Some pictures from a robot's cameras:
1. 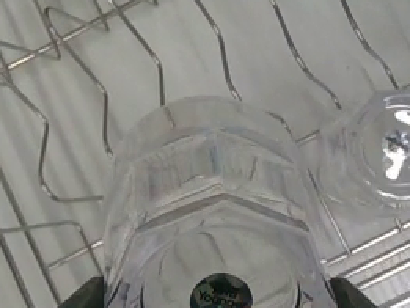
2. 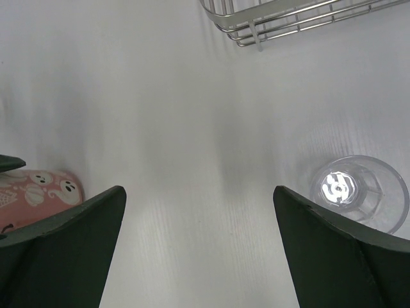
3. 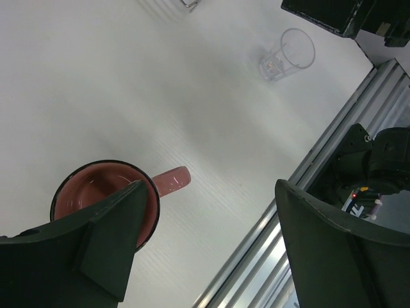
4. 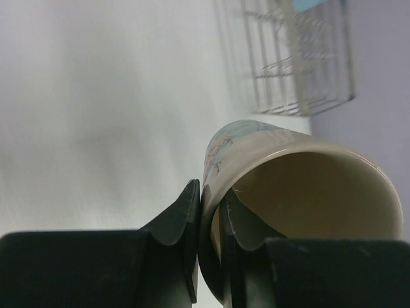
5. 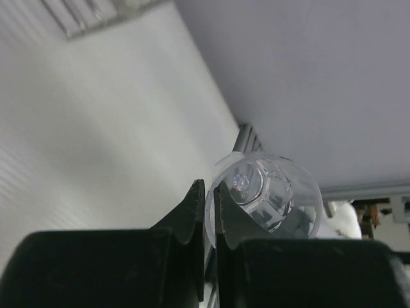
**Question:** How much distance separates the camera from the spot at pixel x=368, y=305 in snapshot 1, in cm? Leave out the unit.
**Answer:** 11.7

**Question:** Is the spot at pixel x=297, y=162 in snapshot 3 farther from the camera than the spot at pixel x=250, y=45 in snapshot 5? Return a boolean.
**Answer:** False

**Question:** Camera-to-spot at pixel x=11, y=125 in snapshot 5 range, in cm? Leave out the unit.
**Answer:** 20.8

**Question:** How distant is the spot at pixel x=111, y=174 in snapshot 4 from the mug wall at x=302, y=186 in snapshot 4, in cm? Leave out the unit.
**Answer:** 20.3

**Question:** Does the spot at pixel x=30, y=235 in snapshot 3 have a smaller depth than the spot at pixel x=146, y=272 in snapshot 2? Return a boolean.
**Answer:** True

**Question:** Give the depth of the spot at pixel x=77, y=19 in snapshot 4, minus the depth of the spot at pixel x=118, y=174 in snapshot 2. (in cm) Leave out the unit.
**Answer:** -5.9

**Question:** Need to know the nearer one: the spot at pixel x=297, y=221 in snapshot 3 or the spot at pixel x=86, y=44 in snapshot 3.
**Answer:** spot at pixel x=297, y=221 in snapshot 3

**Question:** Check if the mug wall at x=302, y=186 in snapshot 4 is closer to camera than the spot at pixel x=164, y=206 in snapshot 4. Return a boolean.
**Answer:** True

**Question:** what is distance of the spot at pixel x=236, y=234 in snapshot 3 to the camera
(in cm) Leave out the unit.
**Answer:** 37.4

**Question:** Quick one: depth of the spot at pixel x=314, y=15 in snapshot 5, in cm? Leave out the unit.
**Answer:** 45.7

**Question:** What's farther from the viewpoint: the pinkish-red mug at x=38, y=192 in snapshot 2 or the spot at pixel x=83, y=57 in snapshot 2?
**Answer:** spot at pixel x=83, y=57 in snapshot 2

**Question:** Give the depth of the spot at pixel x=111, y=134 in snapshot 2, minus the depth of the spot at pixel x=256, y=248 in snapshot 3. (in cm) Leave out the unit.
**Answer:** -5.9

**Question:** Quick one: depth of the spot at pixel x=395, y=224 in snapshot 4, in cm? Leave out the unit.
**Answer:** 11.2

